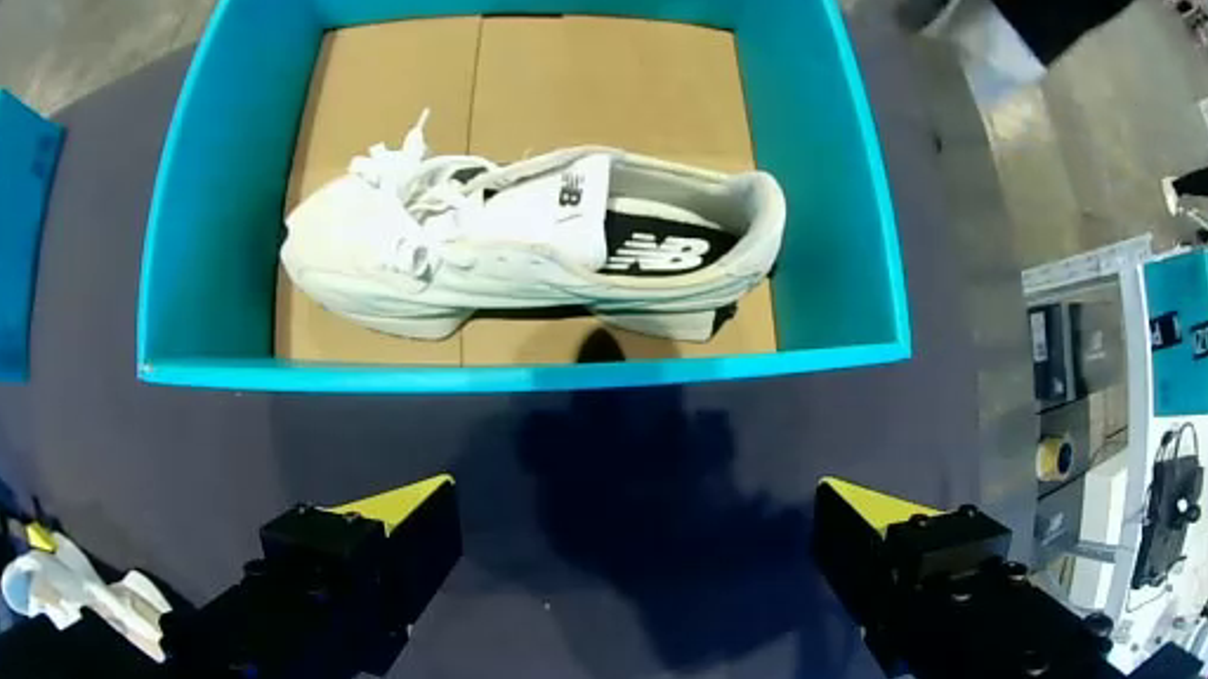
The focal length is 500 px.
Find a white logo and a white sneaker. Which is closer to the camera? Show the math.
White logo: at (645, 255), depth ~ 26.4 cm
White sneaker: at (414, 244), depth ~ 21.9 cm
Comparison: 21.9 < 26.4
Closer to the camera: white sneaker
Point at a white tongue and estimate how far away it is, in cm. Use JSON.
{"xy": [555, 211], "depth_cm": 20.9}
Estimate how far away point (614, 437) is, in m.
0.313
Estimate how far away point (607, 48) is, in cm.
34.6
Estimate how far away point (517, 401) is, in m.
0.306
